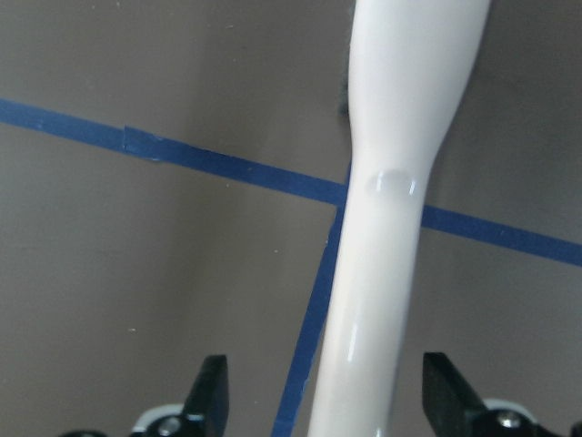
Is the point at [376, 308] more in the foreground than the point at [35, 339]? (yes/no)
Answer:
Yes.
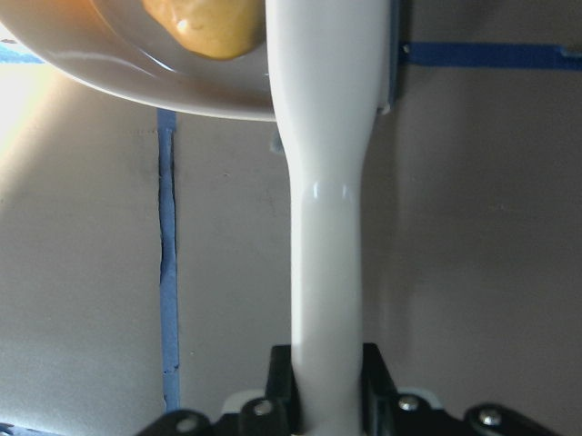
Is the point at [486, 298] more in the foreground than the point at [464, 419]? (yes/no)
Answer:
No.
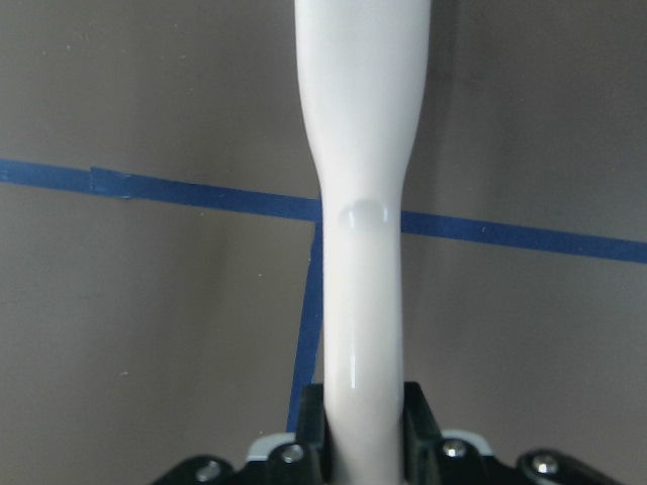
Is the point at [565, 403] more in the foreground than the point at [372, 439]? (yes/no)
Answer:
No.
